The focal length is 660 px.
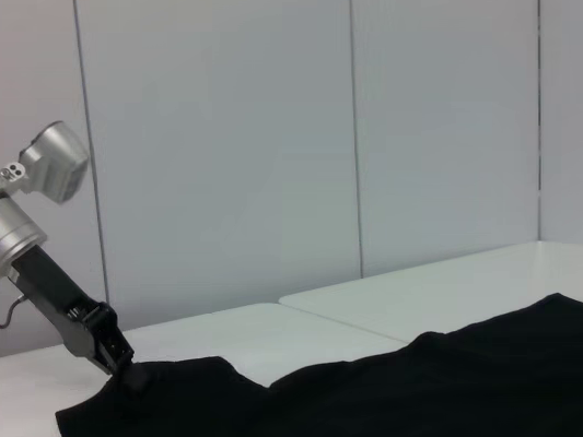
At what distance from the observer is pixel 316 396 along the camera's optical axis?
566 millimetres

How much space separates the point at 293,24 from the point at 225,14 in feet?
0.351

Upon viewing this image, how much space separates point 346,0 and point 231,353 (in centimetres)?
59.0

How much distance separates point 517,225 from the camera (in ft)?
4.093

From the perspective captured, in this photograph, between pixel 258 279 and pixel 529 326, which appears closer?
pixel 529 326

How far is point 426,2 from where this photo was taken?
1.091m

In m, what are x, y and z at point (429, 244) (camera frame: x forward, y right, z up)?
(1.150, 0.239, -0.045)

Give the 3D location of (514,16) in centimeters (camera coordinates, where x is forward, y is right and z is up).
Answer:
(118.3, 39.2, 35.5)

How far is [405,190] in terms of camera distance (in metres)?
1.113

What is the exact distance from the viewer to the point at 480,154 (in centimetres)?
118.5

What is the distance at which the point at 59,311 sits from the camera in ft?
1.794

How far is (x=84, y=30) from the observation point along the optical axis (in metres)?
0.852

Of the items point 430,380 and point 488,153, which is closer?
point 430,380

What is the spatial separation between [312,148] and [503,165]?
402mm

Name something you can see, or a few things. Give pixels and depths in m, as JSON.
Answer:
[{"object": "shirt", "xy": [455, 400], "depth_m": 0.550}]

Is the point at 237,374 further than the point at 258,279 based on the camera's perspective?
No

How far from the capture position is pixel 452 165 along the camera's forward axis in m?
1.156

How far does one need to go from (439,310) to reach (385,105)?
387mm
